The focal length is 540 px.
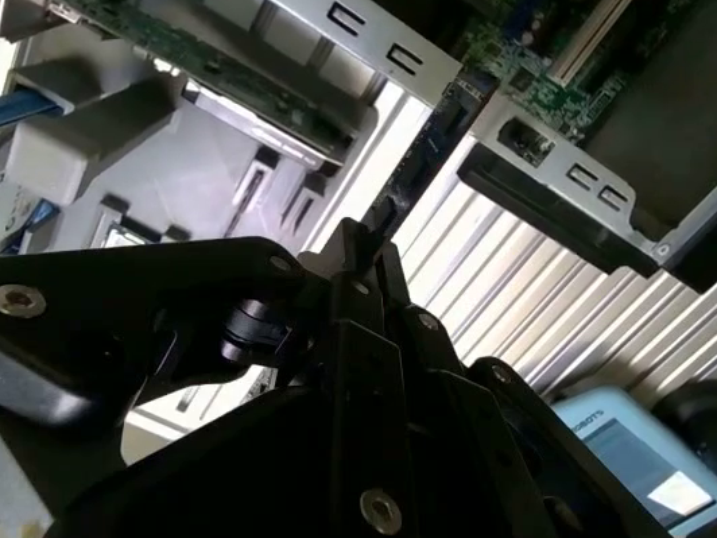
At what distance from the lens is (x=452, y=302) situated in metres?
0.413

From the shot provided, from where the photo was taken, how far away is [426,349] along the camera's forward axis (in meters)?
0.113

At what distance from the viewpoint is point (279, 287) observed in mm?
104

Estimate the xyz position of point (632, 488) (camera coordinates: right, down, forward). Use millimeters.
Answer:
(239, 192, 468)

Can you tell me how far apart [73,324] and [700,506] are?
57.5cm

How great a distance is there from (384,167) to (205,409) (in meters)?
0.265

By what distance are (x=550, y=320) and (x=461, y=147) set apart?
160mm

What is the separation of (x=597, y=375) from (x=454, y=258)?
0.166 m

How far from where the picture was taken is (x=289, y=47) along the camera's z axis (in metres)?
0.325

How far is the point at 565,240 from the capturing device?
9.44 inches

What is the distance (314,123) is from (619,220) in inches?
6.66

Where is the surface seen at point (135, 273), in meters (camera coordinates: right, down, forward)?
(-0.037, 0.001, 0.086)

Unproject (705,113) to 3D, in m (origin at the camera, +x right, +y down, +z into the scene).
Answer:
(0.169, -0.075, 0.264)

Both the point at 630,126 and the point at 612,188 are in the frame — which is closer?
the point at 612,188

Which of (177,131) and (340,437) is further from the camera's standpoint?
(177,131)

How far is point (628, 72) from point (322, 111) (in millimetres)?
184

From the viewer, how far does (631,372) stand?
44.9 centimetres

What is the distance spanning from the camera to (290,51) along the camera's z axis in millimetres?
326

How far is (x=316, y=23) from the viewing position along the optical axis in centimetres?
16.5

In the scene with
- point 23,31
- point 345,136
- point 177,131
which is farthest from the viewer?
point 177,131

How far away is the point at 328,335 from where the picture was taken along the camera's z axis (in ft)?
0.323

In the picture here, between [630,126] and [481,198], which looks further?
[481,198]

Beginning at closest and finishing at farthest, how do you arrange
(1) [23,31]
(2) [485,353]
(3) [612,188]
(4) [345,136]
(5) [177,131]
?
(3) [612,188] < (1) [23,31] < (4) [345,136] < (5) [177,131] < (2) [485,353]
